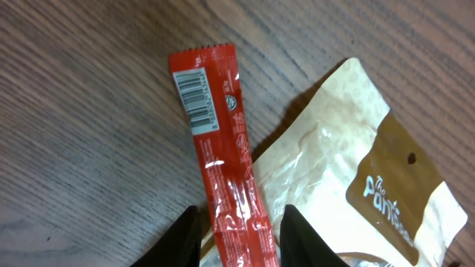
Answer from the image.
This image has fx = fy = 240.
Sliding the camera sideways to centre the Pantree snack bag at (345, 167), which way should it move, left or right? right
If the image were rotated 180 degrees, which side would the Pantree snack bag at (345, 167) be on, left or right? left
